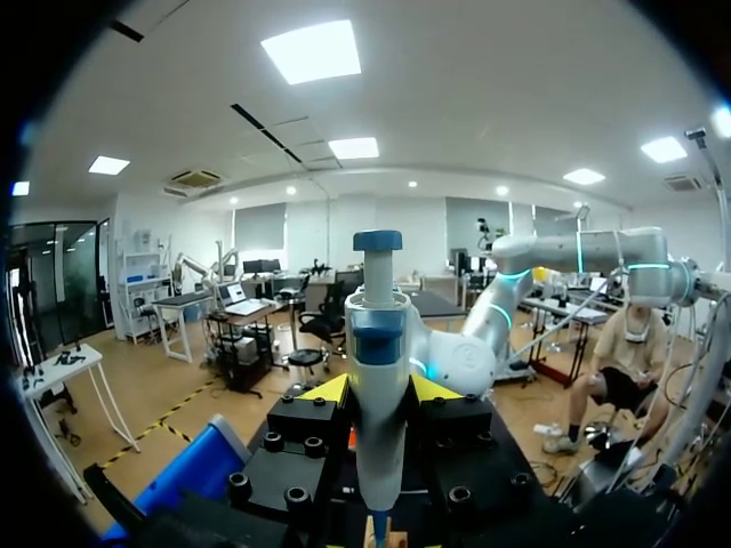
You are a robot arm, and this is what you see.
how far between the point at column 396, row 174 and the point at column 315, row 224
In metres, please. Number only. 2.4
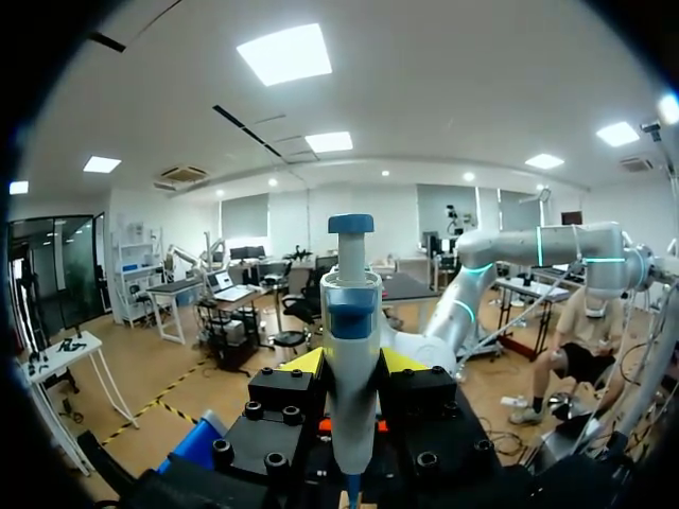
how far between the point at column 307, row 302 and the point at column 425, row 227
In metres, please. Number only. 3.9
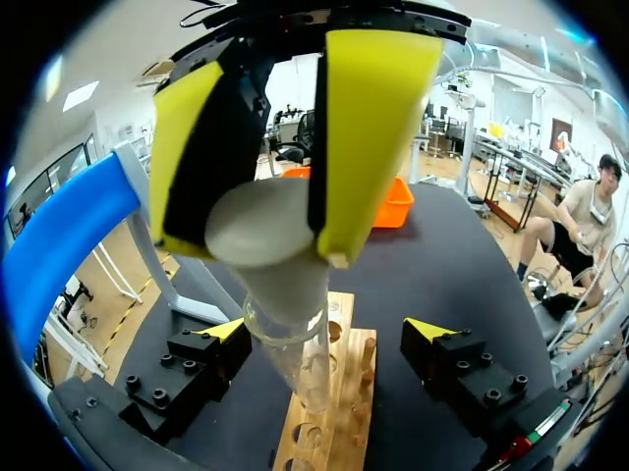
how far between the point at column 156, row 225 and the point at column 486, row 319
In metres, please. Number only. 0.4
